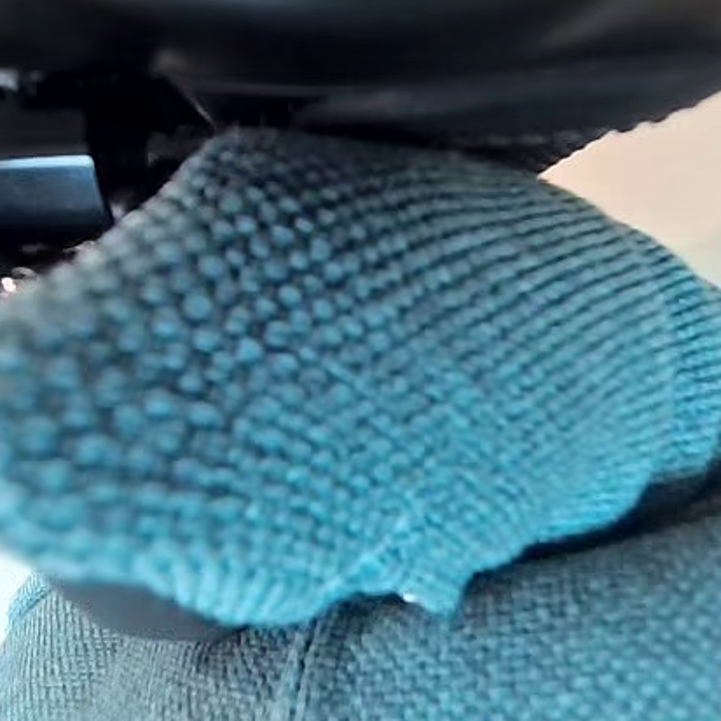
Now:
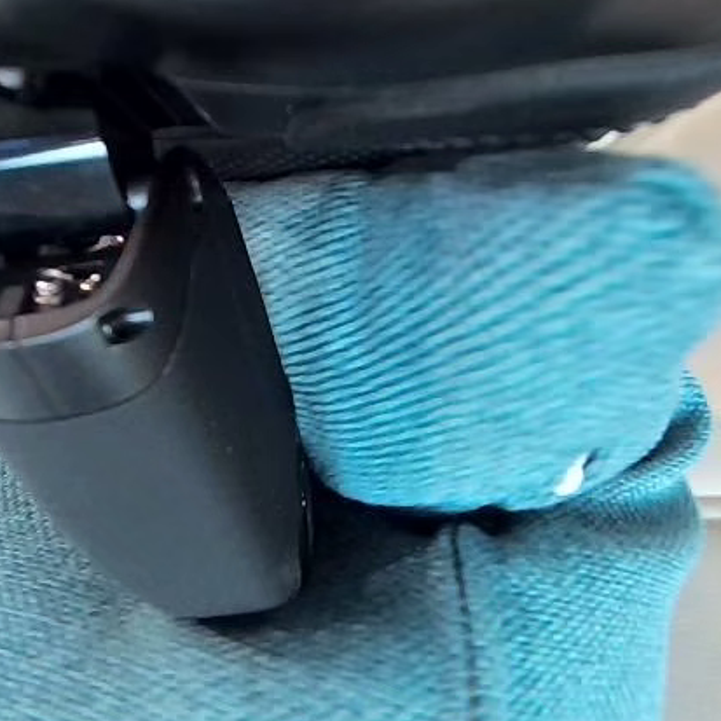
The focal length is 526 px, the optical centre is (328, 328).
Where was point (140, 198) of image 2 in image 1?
on the gripper
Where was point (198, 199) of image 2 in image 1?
moved
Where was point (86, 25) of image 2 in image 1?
on the gripper
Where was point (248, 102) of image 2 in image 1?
on the gripper
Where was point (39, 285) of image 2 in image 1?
on the gripper
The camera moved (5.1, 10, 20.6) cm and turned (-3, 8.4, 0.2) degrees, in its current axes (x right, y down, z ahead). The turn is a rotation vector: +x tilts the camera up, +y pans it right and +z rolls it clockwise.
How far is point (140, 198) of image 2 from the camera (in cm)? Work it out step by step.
Match in image 1: it moves with the camera, so can't triangulate
Estimated depth ≈ 5.5 cm
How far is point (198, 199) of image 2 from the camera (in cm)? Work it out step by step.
Match in image 1: it moved, so can't triangulate
Estimated depth ≈ 5.8 cm
